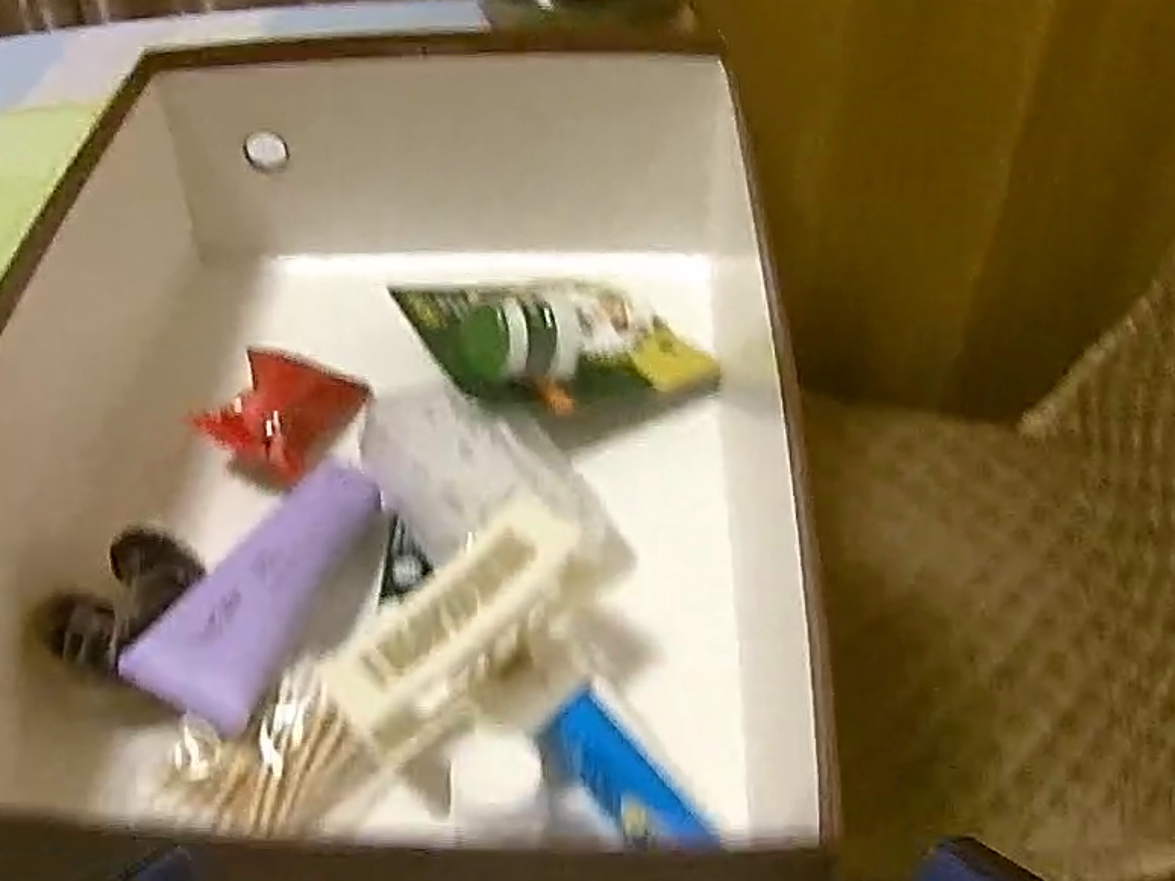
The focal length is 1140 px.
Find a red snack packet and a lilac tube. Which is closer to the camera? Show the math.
Red snack packet: pixel (293, 405), depth ≈ 41.3 cm
Lilac tube: pixel (226, 637), depth ≈ 34.0 cm
Compare the depths: 34.0 < 41.3
Closer: lilac tube
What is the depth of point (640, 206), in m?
0.474
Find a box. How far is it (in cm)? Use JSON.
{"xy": [250, 193], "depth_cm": 47.4}
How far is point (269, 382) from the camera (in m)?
0.415
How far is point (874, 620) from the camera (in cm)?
77.3
